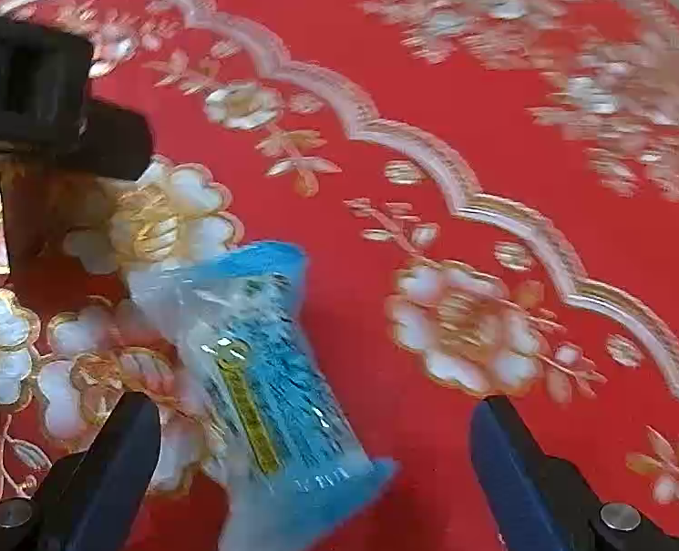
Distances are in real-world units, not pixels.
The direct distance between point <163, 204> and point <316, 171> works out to 5.4 cm.
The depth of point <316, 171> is 19.5 cm.
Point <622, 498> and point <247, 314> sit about 12.1 cm from each other.
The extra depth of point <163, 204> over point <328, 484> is 6.4 cm.
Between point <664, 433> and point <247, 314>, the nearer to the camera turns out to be point <247, 314>.
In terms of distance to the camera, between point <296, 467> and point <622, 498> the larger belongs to point <622, 498>.
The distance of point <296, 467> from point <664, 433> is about 12.2 cm.
